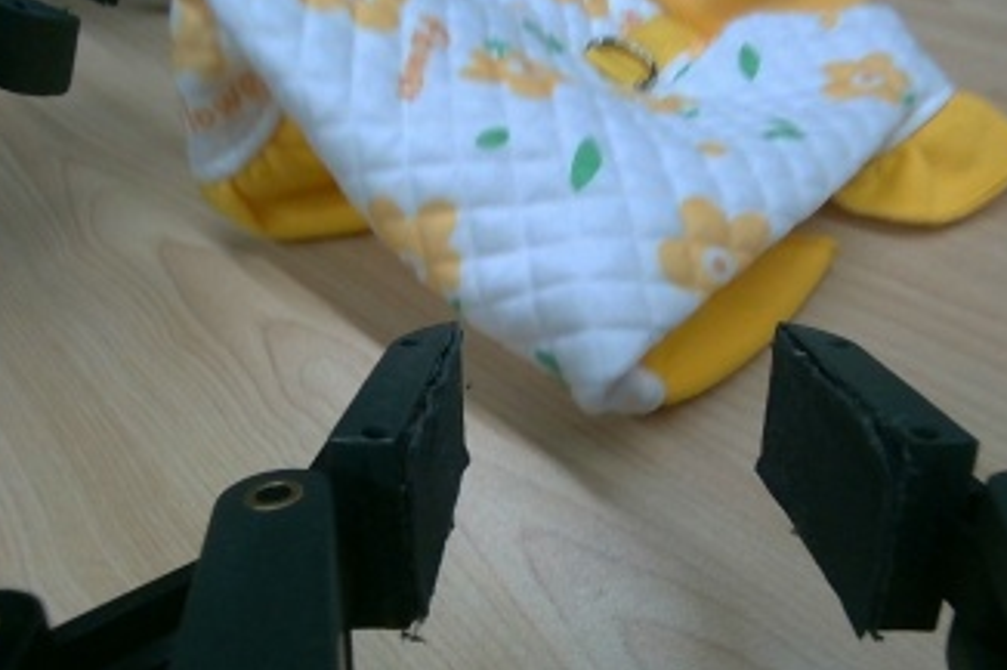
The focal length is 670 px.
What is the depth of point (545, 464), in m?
0.16
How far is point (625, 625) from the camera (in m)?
0.13
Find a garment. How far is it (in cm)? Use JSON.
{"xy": [415, 109], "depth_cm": 15.1}
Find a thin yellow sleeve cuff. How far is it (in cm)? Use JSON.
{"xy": [934, 180], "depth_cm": 19.5}
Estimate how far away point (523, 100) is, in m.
0.16
